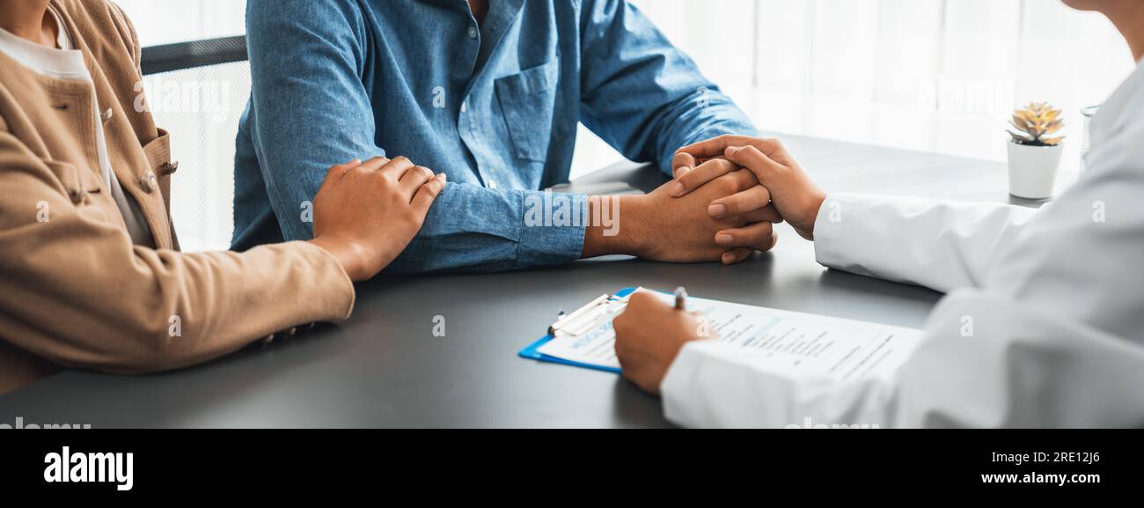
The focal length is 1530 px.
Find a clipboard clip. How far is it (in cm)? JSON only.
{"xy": [586, 316], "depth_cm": 129.1}
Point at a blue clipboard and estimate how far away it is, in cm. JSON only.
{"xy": [553, 359], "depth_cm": 120.8}
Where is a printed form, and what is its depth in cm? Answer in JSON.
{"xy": [765, 340], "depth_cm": 123.4}
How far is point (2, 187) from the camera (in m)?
1.13
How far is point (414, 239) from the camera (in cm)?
140.1
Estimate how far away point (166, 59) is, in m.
1.67
